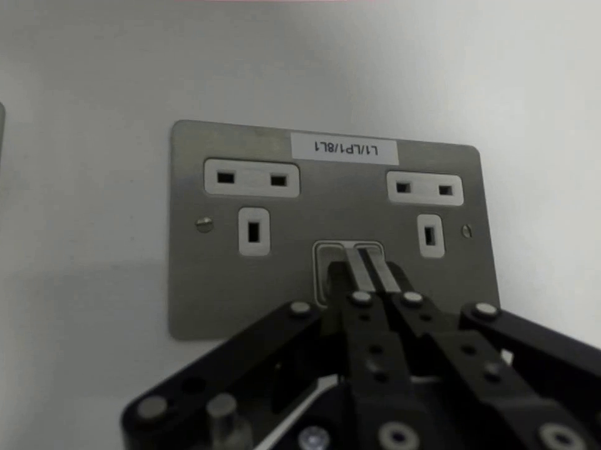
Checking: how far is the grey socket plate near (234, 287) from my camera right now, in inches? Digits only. 6.4
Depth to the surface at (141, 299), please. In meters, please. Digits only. 0.152
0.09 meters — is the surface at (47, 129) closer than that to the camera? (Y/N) N.
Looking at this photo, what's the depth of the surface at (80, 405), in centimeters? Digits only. 13.9
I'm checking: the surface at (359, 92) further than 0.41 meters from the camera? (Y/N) N.
